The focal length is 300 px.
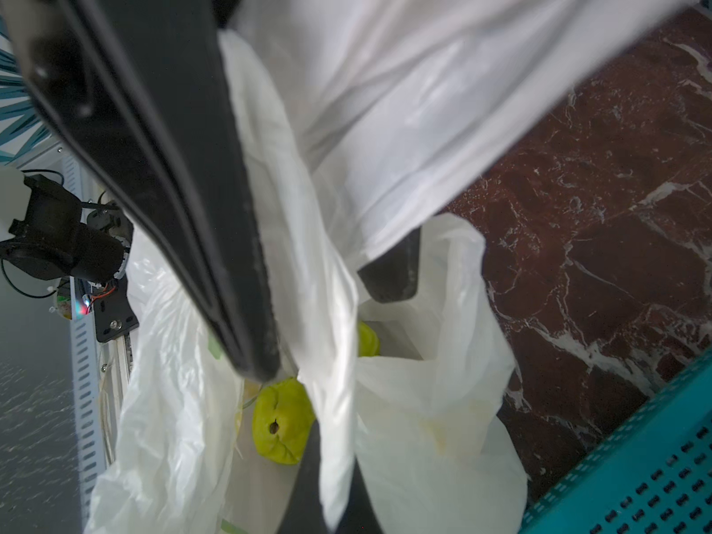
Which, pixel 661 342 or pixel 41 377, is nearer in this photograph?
pixel 661 342

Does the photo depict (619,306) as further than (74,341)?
No

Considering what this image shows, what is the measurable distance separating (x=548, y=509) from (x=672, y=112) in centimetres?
38.1

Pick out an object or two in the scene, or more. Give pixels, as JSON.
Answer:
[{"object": "bag handle", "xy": [322, 324]}]

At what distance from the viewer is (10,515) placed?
0.320 m

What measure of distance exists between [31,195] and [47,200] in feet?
0.041

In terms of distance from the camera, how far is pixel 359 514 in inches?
2.44

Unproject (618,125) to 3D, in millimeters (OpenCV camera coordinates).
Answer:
(273, -139, 343)

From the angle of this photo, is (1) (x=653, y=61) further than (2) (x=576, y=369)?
Yes

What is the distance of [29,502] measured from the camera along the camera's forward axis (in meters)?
0.321

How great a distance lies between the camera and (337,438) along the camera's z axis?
2.75 inches

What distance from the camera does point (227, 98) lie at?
4.2 centimetres

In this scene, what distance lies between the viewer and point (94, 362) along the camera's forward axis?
0.361 m

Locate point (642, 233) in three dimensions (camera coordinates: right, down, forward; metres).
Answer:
(0.265, -0.029, 0.310)

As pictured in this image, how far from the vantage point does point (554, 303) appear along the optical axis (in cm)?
30.3

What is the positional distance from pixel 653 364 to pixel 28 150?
0.935 meters

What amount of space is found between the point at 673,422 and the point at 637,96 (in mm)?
326

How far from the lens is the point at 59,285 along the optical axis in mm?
403
